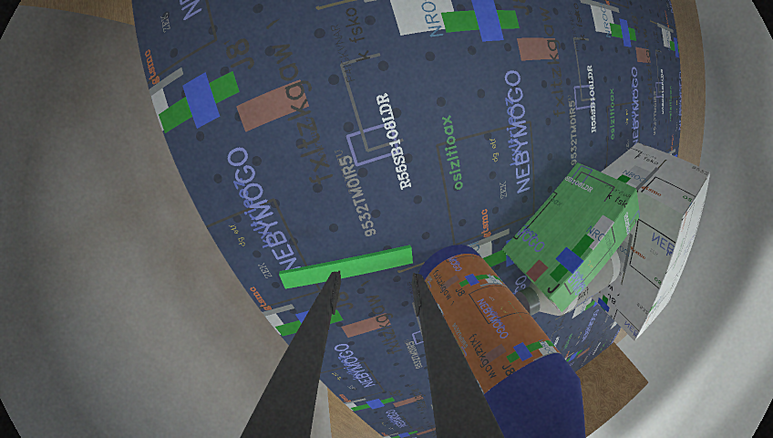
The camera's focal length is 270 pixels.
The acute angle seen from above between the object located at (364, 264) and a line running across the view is 7°.
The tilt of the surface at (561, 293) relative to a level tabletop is 1°.
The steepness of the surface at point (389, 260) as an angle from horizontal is 0°.
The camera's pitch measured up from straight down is 28°.
